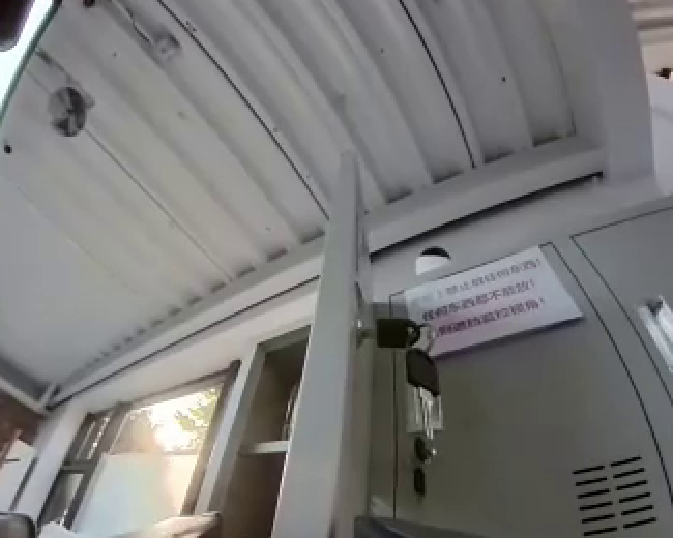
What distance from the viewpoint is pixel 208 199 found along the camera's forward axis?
162.8 centimetres

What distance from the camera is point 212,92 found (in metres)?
1.327

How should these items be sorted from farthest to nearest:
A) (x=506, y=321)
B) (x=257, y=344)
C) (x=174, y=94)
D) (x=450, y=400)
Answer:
(x=174, y=94) → (x=257, y=344) → (x=506, y=321) → (x=450, y=400)

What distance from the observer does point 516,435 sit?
0.882 ft

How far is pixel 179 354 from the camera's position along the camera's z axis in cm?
193.9

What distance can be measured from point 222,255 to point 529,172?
1.601 m

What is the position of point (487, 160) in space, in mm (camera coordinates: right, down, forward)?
(696, -522, 1461)

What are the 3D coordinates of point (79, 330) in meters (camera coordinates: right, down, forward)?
(-2.369, 0.433, 2.296)

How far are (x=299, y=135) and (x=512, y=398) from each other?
1410 mm

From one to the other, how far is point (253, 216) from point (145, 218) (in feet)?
2.165

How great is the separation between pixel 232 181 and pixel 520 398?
5.166 feet

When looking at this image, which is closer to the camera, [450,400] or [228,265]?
[450,400]

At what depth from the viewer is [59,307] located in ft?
6.967

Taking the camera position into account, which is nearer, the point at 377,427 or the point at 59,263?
the point at 377,427

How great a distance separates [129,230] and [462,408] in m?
2.032

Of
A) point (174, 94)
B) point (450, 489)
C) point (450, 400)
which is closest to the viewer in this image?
point (450, 489)

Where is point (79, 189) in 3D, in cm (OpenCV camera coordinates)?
(-147.8, -57.7, 155.0)

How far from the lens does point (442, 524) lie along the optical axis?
0.228 m

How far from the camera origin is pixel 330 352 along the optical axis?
129 mm

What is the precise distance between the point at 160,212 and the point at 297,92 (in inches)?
38.60

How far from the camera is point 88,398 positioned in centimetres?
257.6

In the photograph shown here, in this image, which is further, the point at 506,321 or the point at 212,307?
the point at 212,307

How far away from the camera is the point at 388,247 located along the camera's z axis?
1.545 metres
